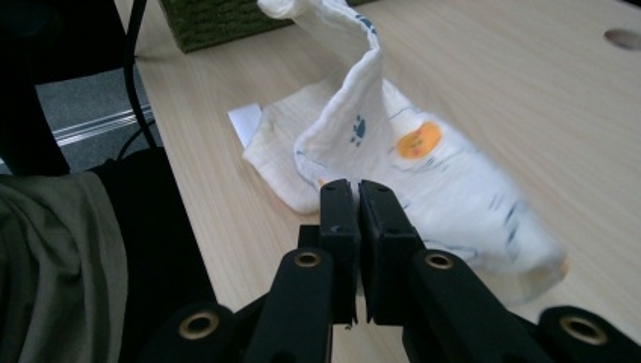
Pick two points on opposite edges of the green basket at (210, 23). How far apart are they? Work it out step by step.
Real size ≈ 13.3 cm
Edge pixels: (170, 26), (283, 26)
Apparent size = 283 − 170 = 113 px
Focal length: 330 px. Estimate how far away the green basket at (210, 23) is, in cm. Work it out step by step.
Distance = focal length × real size ÷ apparent size = 330 × 13.3 ÷ 113 = 38.8 cm
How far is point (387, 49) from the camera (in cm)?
38.0
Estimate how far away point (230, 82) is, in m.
0.349
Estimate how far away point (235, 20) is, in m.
0.385
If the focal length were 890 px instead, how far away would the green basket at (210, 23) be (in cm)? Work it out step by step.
Distance = focal length × real size ÷ apparent size = 890 × 13.3 ÷ 113 = 104.8 cm
